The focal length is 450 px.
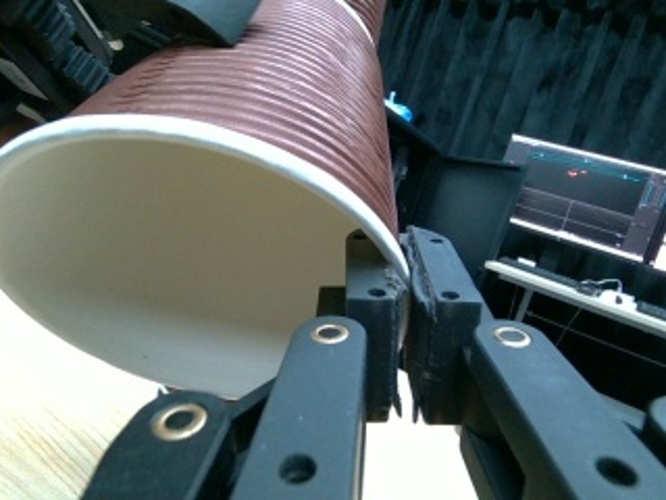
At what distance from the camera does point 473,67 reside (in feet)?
7.110

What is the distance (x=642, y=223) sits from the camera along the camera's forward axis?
1.606 meters

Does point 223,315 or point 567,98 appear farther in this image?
point 567,98

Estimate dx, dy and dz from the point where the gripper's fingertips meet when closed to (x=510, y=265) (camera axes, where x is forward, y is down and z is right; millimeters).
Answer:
(1530, 51, 645)

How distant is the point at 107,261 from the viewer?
0.134 metres

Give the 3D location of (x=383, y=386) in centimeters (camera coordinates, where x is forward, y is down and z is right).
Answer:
(7.9, 2.4, 0.9)

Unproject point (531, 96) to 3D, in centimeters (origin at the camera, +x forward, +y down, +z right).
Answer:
(203.3, -70.6, 91.8)

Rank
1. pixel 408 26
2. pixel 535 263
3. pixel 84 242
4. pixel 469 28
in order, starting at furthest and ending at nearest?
1. pixel 408 26
2. pixel 469 28
3. pixel 535 263
4. pixel 84 242

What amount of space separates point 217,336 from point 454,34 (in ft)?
7.973

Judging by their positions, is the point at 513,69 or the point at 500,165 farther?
the point at 513,69

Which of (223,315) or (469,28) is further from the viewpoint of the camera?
(469,28)

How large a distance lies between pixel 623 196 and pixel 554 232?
273 millimetres

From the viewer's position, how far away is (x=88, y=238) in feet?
0.408

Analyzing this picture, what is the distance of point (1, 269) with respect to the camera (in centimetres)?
10.6

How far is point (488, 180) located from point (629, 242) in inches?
22.41

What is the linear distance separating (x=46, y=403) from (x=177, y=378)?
0.263 m

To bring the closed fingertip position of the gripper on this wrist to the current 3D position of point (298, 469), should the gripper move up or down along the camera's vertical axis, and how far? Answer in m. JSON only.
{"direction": "down", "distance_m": 0.017}

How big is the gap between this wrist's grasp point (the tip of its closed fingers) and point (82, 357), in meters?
0.405

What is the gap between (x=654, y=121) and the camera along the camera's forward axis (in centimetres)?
179.5

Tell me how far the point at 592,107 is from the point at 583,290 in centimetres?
94.8

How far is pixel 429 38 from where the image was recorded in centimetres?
228.6

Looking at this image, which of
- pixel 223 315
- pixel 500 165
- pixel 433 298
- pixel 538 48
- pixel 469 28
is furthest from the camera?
pixel 469 28

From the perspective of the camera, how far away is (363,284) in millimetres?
83

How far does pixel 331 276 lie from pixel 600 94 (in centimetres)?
222.1

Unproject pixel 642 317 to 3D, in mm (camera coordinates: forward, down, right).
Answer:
(1315, 205, 937)

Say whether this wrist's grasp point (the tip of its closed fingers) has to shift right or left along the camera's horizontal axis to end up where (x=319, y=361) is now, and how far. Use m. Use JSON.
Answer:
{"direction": "left", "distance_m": 0.017}

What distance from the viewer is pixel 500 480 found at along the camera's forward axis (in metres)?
0.065
